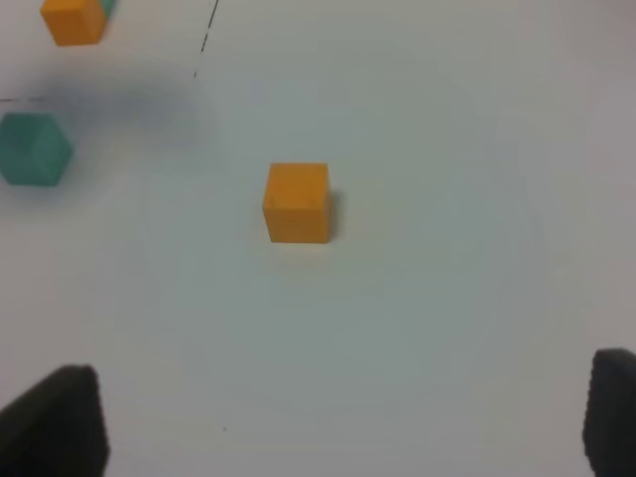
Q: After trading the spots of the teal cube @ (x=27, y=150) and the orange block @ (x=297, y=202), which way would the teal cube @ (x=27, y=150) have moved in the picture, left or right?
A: Right.
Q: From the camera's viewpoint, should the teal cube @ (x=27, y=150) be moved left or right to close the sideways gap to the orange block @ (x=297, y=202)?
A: Right.
